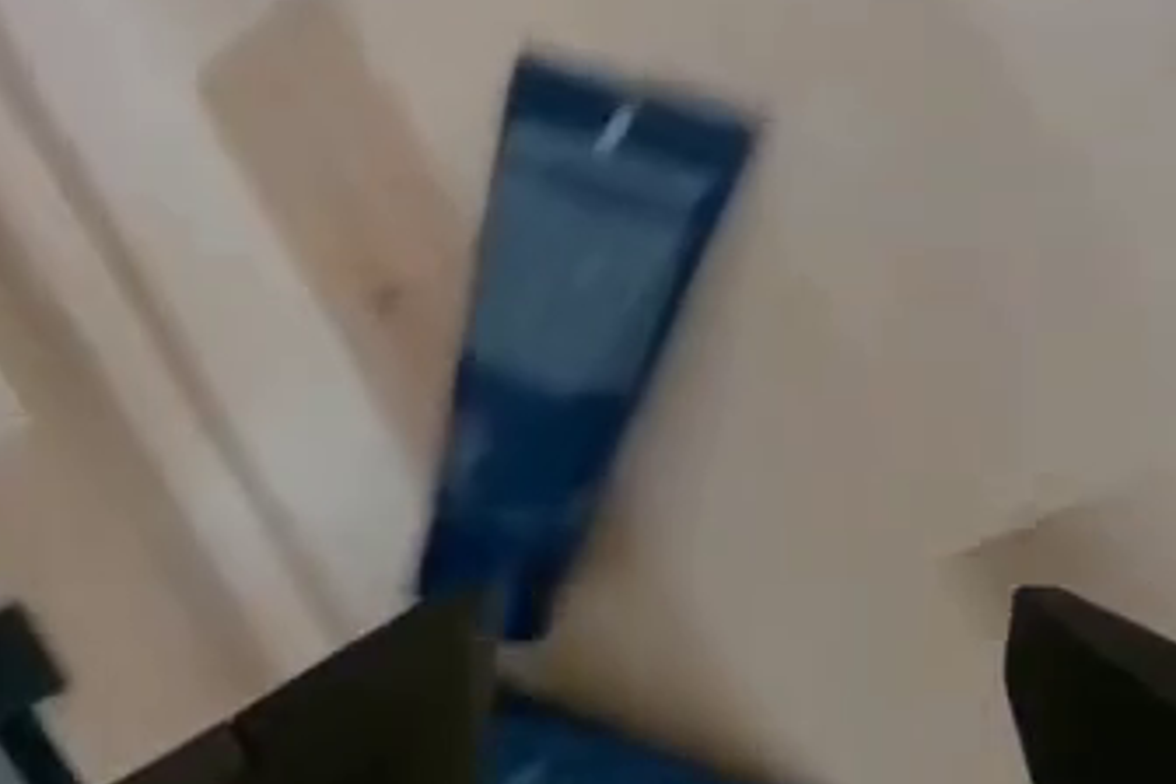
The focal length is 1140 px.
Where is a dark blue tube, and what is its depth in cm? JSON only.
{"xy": [624, 155], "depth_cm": 19.9}
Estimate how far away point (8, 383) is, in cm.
26.8
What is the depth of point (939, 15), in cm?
18.3
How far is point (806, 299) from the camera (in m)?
0.203
